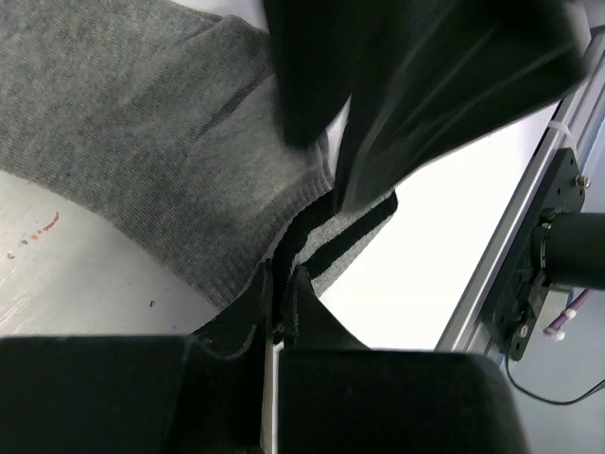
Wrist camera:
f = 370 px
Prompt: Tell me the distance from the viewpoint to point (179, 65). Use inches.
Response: Measured from the camera, point (179, 65) is 5.4 inches away.

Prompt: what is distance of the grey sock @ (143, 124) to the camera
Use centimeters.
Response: In this image, the depth of the grey sock @ (143, 124) is roughly 13.3 centimeters.

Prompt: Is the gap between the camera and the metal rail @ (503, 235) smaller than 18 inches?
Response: yes

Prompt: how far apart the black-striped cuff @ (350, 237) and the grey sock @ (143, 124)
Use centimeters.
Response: The 3D distance between the black-striped cuff @ (350, 237) and the grey sock @ (143, 124) comes to 9.2 centimeters.

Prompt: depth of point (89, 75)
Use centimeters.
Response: The z-distance from the camera to point (89, 75) is 12.2 centimeters.

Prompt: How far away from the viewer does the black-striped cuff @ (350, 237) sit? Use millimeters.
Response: The distance between the lens and the black-striped cuff @ (350, 237) is 159 millimeters.

